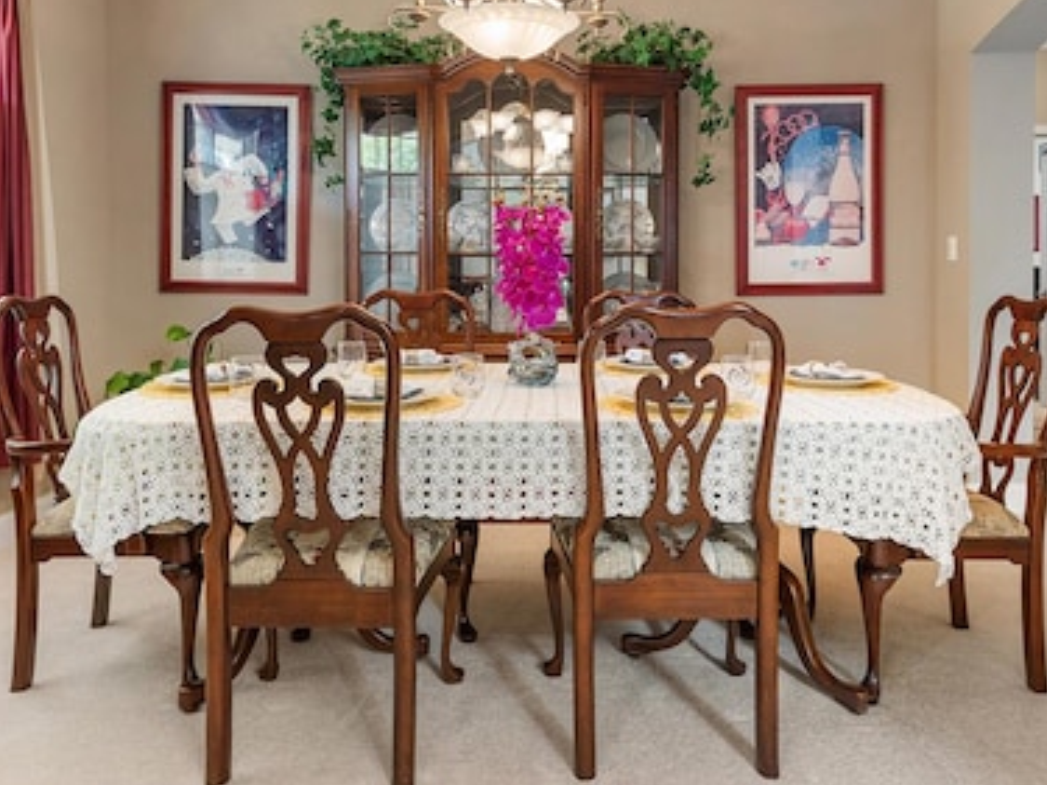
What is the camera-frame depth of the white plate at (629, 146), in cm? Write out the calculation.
Opposite edges: (602, 143), (661, 143)
True size across the line of sight ~ 26.9 cm
Size in the image = 661 - 602 = 59 px
Focal length ~ 900 px
Distance from the camera = focal length * true size / size in the image = 900 * 26.9 / 59 = 410.3 cm
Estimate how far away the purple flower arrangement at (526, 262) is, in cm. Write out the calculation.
Opposite edges: (531, 203), (531, 334)
True size across the line of sight ~ 32.3 cm
Size in the image = 334 - 203 = 131 px
Distance from the camera = focal length * true size / size in the image = 900 * 32.3 / 131 = 221.9 cm
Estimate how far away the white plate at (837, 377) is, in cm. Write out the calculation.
Opposite edges: (785, 377), (887, 382)
True size across the line of sight ~ 27.4 cm
Size in the image = sqrt((887 - 785)**2 + (382 - 377)**2) = 102 px
Distance from the camera = focal length * true size / size in the image = 900 * 27.4 / 102 = 241.8 cm
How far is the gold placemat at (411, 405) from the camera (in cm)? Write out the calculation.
Opposite edges: (345, 411), (463, 403)
True size across the line of sight ~ 27.4 cm
Size in the image = sqrt((463 - 345)**2 + (411 - 403)**2) = 118 px
Distance from the camera = focal length * true size / size in the image = 900 * 27.4 / 118 = 209.0 cm
